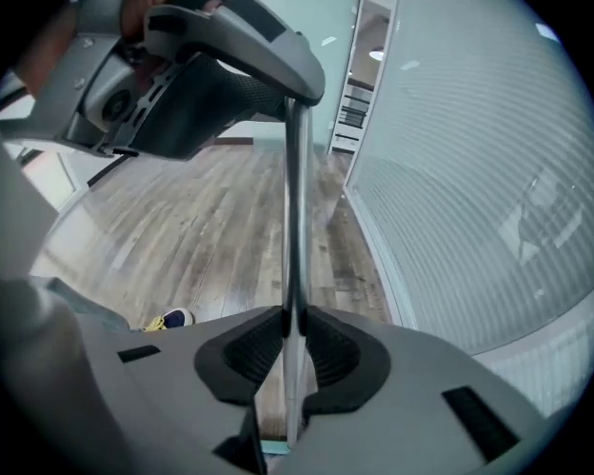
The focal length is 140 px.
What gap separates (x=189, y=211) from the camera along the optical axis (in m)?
0.729

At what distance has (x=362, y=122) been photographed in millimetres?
1565

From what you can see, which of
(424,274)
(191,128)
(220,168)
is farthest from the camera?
(220,168)

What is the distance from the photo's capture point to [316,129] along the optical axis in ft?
4.932

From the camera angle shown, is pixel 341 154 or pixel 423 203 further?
pixel 341 154

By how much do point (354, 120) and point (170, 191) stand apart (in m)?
2.232

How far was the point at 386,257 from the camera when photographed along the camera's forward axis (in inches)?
24.05

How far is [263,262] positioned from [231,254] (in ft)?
0.472

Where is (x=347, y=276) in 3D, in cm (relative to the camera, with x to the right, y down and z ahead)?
(21.5, 16.5, 58.0)

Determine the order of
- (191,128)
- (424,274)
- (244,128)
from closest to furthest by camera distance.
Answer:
1. (191,128)
2. (424,274)
3. (244,128)

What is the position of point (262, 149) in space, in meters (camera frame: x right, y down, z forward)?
(-0.406, -1.025, 1.509)

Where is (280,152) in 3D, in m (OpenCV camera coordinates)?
(-0.187, -0.957, 1.483)

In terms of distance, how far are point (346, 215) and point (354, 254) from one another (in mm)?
285

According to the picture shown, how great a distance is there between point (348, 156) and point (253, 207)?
1.617 metres

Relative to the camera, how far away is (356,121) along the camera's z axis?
1.561 metres

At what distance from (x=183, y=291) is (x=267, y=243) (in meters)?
0.406

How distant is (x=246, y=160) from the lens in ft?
4.129

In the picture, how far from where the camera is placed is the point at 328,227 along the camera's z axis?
2.480 feet

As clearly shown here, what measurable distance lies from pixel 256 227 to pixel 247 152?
118.2 cm

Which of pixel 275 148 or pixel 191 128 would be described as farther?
pixel 275 148

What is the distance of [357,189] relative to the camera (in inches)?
36.05

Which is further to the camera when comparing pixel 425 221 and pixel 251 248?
pixel 251 248

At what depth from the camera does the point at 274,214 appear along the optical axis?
0.777m
